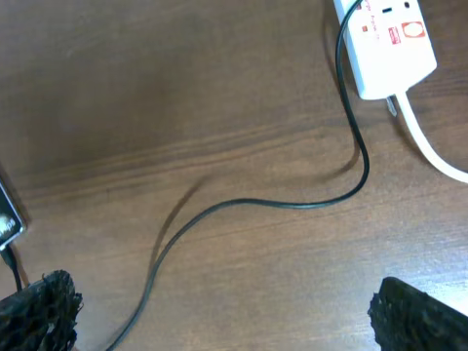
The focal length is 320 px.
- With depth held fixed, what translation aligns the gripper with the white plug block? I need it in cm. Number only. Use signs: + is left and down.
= -14.1, -6.4
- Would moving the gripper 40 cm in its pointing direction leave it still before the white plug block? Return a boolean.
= false
